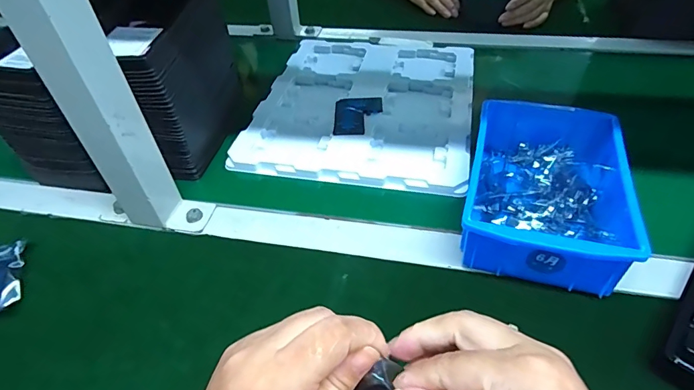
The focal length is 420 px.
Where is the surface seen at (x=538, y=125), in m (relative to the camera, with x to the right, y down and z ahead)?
(0.208, -0.076, 0.462)

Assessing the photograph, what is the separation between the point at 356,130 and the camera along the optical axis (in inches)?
20.47

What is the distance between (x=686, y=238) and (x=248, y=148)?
0.466 metres

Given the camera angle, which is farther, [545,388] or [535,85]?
[535,85]

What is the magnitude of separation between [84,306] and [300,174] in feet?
0.795

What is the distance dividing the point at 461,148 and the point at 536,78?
12.56 inches

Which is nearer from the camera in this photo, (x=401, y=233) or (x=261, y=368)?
(x=261, y=368)

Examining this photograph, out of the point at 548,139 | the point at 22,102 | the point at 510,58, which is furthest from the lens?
the point at 510,58

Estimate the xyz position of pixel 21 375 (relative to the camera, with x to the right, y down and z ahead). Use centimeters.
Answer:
(-25.2, 14.0, 32.8)

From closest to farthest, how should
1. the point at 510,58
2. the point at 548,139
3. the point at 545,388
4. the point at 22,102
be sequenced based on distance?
the point at 545,388 < the point at 22,102 < the point at 548,139 < the point at 510,58

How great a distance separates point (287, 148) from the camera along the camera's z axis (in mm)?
526

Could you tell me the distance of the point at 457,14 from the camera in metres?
0.788

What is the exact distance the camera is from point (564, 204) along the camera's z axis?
0.407 m

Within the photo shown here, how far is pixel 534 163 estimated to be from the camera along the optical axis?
461 mm

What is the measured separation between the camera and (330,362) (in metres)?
0.185

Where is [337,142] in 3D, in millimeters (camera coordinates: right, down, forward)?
(-11, -63, 508)

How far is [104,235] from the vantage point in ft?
1.429

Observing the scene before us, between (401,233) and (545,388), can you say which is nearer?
(545,388)

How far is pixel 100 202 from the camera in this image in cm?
46.4

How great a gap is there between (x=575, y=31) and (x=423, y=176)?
1.586 feet

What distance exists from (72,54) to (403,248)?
312 mm

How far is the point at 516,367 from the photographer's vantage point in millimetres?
178

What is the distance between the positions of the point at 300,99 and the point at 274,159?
13.5 centimetres
